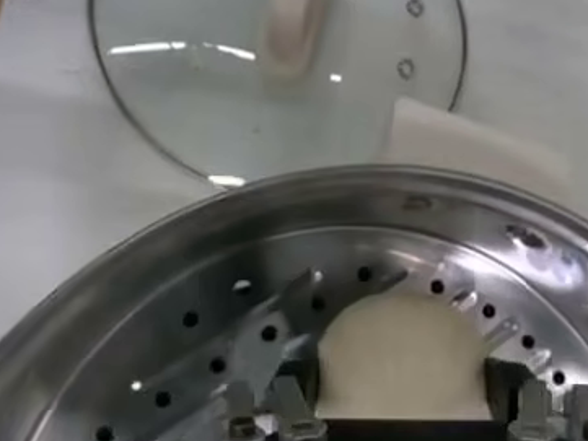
Would you say the bun at <403, 357> is behind the surface at <57, 56>, depth-wise, from the camera's view?
=> No.
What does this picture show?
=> A gripper holds a smooth, cream-coloured, bun-like object over a shiny metal steamer with small holes, with a clear glass lid lying on the white surface behind it.
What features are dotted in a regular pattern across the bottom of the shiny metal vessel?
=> holes
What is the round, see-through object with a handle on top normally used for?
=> covering a pot or pan
